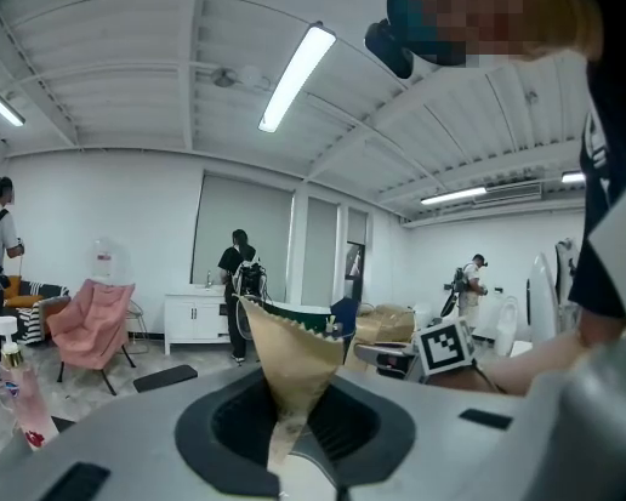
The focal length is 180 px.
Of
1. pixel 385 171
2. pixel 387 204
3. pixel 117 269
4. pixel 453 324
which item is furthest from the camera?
pixel 387 204

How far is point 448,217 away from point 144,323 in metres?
5.935

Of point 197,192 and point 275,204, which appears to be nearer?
point 197,192

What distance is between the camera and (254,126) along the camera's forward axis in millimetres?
2086

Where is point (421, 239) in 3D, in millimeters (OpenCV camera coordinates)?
(2792, -316, 4458)

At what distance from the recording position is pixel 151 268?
1.921 metres

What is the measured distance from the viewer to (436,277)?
402.9 centimetres

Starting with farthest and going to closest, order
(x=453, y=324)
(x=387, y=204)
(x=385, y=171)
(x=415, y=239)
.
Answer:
(x=415, y=239)
(x=387, y=204)
(x=385, y=171)
(x=453, y=324)

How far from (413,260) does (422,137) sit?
3.252 meters

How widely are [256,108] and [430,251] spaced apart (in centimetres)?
457.8

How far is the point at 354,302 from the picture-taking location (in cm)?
217.9

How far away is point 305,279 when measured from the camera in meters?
3.201

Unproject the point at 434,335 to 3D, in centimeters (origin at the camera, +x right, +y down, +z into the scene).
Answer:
(18.0, 11.7, 22.7)

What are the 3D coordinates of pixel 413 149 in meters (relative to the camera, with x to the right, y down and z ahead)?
(1.451, -1.450, 2.365)

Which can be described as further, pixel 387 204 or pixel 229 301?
pixel 387 204

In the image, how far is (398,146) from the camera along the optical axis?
2.061 meters

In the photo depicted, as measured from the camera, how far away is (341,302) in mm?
2316

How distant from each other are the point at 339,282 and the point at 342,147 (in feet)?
7.613

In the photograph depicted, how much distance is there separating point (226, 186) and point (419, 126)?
2.828 metres

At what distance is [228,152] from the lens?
2.392m

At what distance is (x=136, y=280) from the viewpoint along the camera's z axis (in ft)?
5.845

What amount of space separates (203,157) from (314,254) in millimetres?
2511

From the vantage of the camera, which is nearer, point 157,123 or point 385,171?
point 157,123
